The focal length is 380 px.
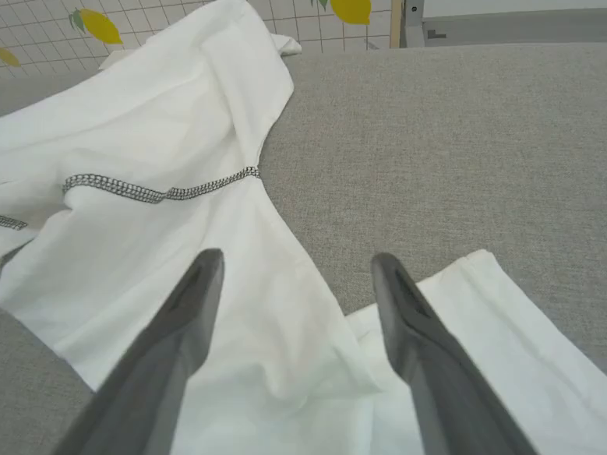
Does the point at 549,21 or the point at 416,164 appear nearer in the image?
the point at 416,164

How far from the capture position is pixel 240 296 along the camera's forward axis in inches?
7.49

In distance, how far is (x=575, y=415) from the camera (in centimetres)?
15.2

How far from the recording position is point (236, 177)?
0.25 m

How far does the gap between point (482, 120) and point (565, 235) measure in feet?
0.33

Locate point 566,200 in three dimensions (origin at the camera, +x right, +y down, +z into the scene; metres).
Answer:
(0.143, -0.015, 0.215)

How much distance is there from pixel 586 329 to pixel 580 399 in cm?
3.1

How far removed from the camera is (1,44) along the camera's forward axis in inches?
37.92

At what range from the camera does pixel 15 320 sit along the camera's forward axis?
8.26 inches

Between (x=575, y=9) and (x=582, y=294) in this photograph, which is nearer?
(x=582, y=294)

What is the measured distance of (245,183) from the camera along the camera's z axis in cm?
24.0

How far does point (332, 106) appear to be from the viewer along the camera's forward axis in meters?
0.30

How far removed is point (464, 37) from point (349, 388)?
105.3 cm

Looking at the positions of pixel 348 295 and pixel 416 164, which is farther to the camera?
pixel 416 164

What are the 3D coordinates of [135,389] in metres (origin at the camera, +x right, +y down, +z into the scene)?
(-0.029, 0.028, 0.065)

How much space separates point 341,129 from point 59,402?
0.23 m

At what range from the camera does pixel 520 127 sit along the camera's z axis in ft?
0.84

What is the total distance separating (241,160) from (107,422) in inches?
8.46

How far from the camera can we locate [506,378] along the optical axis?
0.533 ft

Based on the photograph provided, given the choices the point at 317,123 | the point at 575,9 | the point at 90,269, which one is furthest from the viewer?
the point at 575,9

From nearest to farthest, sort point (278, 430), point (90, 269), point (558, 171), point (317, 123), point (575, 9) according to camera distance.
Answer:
point (278, 430) < point (90, 269) < point (558, 171) < point (317, 123) < point (575, 9)

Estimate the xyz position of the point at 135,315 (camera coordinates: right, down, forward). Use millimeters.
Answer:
(-84, 44, 188)
